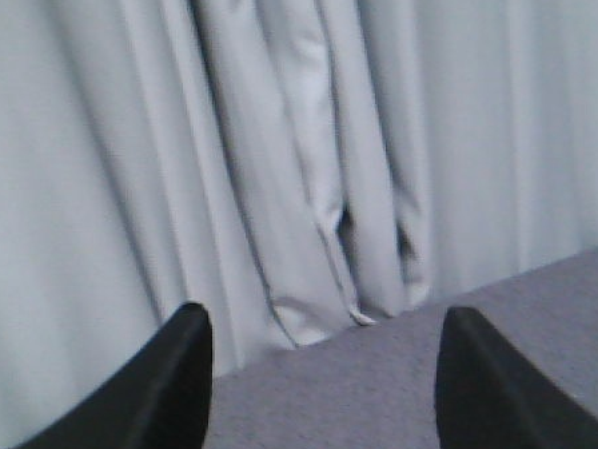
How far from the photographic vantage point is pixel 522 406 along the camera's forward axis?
0.271 ft

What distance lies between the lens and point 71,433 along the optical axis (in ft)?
0.249

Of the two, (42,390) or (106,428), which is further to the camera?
(42,390)

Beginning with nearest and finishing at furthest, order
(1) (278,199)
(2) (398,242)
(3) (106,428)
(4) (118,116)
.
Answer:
(3) (106,428) → (4) (118,116) → (1) (278,199) → (2) (398,242)

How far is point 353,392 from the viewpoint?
610mm

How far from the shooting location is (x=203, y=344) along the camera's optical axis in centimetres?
10.5

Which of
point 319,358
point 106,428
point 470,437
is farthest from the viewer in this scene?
point 319,358

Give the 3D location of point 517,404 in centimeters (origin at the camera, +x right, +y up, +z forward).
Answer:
(2.7, -2.2, 8.3)

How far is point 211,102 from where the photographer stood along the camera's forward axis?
56.3cm

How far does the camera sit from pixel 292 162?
1.953 feet

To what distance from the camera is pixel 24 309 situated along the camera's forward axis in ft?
1.897

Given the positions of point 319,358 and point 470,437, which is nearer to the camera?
point 470,437

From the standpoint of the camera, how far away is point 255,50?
553 mm

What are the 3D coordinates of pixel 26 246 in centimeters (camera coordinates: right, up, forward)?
(-22.1, -1.7, 55.4)

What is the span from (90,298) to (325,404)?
0.224 metres

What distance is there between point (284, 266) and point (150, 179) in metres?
0.155

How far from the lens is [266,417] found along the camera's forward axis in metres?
0.594

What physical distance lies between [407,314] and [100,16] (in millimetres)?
426

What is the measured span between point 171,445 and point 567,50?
0.748 m

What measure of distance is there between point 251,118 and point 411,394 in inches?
11.08

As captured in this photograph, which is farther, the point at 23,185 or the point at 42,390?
the point at 42,390

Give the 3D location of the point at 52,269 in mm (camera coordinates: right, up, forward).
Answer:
(-204, -36, 566)

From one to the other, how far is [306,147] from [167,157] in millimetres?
124
